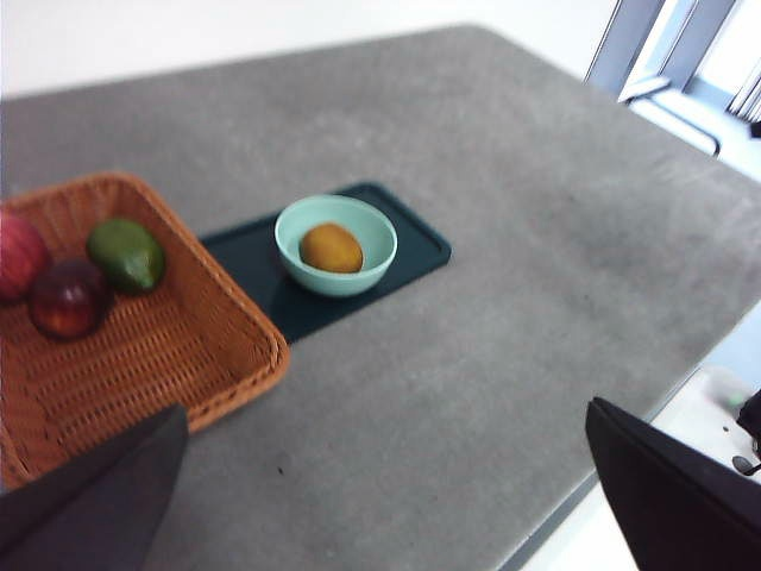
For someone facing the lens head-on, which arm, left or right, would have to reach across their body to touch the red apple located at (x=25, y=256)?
left

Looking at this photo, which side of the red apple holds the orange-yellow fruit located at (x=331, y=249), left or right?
right

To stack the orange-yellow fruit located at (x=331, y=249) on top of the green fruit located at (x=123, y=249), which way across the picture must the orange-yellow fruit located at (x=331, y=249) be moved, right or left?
left

